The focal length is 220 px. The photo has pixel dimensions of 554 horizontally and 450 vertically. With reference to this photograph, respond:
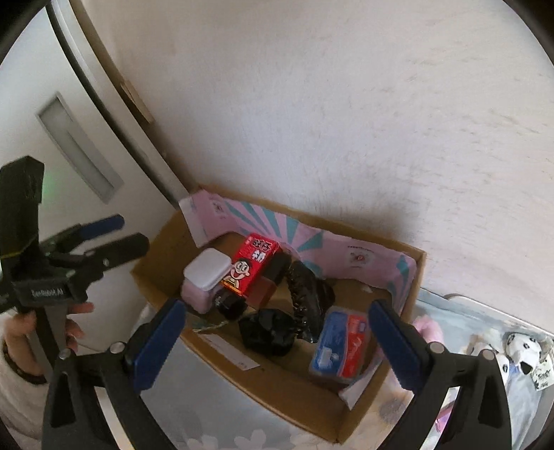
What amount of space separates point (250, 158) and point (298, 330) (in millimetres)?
193

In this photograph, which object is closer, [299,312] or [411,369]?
[411,369]

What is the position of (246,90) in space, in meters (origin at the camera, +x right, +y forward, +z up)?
(-0.023, 0.147, 0.107)

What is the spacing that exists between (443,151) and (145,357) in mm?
183

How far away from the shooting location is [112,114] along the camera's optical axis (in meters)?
0.220

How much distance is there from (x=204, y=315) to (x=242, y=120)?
0.258 m

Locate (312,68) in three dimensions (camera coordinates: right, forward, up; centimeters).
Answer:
(2.3, 11.0, 9.8)

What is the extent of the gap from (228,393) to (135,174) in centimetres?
34.9

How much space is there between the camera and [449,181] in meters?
0.110

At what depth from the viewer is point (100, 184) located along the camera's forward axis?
244 millimetres

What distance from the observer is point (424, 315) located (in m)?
0.197

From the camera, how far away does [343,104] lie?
12.0 centimetres

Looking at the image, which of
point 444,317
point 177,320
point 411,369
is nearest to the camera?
point 411,369

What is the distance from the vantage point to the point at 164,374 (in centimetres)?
24.3

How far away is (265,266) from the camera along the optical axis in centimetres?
28.5

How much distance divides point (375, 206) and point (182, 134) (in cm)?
23.2

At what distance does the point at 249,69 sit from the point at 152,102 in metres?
0.168

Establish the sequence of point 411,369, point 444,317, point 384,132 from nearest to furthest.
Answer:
1. point 411,369
2. point 384,132
3. point 444,317

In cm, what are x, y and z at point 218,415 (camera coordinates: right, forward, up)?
(-7.5, 19.1, -24.4)

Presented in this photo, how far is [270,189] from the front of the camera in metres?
0.230

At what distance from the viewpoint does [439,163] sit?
0.351 feet

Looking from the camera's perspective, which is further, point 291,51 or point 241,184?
point 241,184

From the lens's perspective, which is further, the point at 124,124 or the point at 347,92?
the point at 124,124
